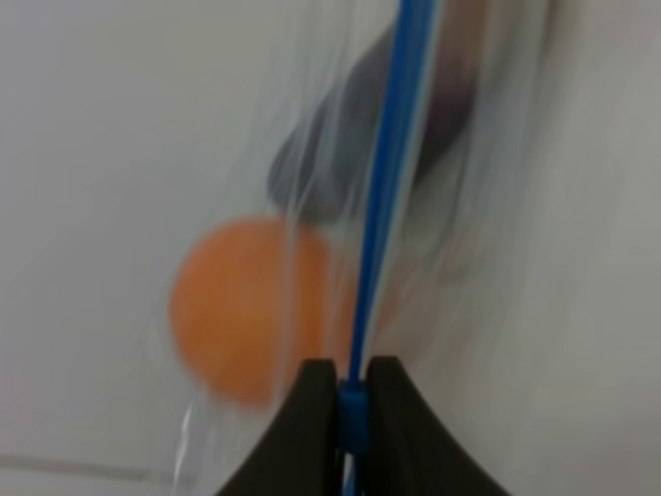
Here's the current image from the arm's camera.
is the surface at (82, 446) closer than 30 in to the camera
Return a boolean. true
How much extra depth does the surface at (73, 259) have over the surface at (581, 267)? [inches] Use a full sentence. In this image, the surface at (73, 259) is behind the surface at (581, 267) by roughly 6.7 in.
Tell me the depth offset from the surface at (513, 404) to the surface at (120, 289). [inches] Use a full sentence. The range offset of the surface at (120, 289) beyond the surface at (513, 404) is 6.2 in.
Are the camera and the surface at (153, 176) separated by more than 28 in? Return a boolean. false
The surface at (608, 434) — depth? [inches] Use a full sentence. The estimated depth of the surface at (608, 434) from the camera is 6.4 in.
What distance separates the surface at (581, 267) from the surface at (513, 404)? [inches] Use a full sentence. The distance separating the surface at (581, 267) and the surface at (513, 404) is roughly 1.9 in.
